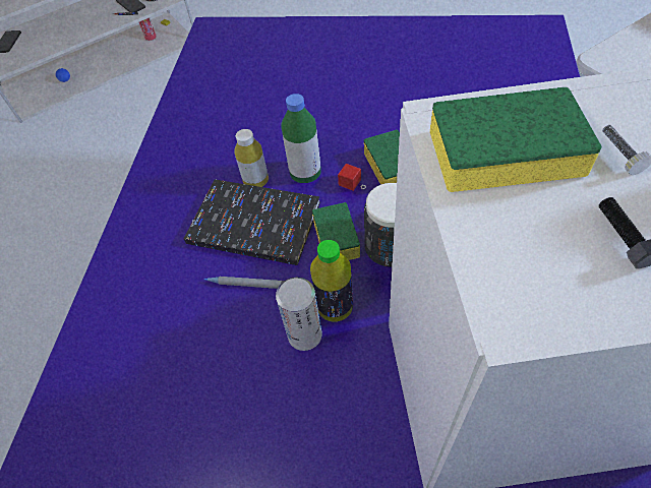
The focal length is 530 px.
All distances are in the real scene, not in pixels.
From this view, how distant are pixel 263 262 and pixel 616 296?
0.631 metres

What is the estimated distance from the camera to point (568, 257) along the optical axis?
1.217ft

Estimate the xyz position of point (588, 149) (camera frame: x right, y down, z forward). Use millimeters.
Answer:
(192, -69, 386)

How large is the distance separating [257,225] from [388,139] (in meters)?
0.297

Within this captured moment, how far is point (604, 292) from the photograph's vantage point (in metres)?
0.353

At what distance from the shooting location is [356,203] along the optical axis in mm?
968

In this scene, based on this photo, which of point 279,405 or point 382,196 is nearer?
point 279,405

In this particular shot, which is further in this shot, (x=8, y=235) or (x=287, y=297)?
(x=8, y=235)

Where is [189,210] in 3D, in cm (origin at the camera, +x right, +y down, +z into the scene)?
(-25.3, -6.2, 98.7)

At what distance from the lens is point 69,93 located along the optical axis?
7.362ft

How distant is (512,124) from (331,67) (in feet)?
2.849

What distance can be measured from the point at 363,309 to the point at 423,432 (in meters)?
0.259

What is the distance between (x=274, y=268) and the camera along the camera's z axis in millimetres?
899

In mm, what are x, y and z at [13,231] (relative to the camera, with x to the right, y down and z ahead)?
(-1079, -44, 1834)

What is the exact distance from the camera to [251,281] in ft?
2.859

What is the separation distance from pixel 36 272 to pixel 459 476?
5.184 feet

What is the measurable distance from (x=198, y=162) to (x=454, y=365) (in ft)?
2.575

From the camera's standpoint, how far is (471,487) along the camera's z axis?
65.6 cm

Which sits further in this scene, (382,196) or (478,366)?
(382,196)

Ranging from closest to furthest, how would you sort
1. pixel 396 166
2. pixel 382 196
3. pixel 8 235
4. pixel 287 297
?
pixel 287 297
pixel 382 196
pixel 396 166
pixel 8 235

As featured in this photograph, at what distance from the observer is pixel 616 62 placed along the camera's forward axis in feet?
4.656

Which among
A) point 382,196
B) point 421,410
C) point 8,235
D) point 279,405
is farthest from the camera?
point 8,235

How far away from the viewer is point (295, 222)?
0.934 metres
